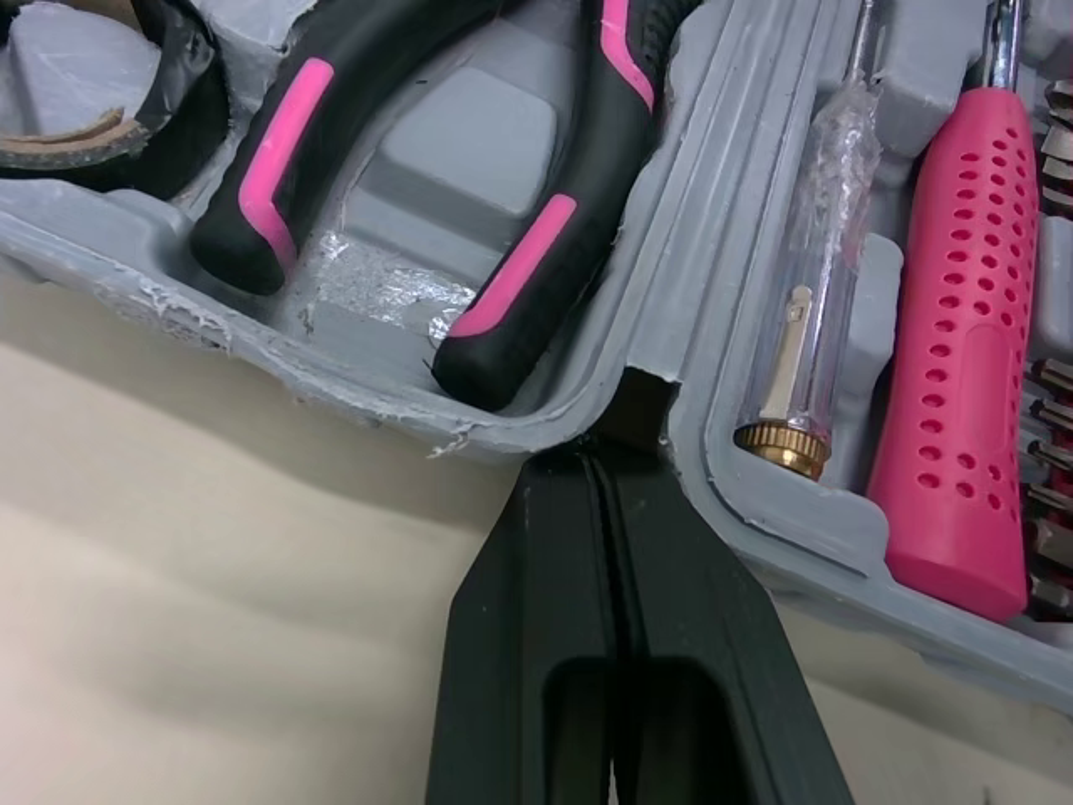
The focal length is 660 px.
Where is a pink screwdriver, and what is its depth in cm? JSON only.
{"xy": [944, 477], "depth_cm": 9.0}
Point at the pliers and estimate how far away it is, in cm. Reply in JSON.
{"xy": [359, 49], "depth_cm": 9.1}
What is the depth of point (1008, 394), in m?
0.097
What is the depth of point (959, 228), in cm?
10.7
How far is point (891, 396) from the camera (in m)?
0.102
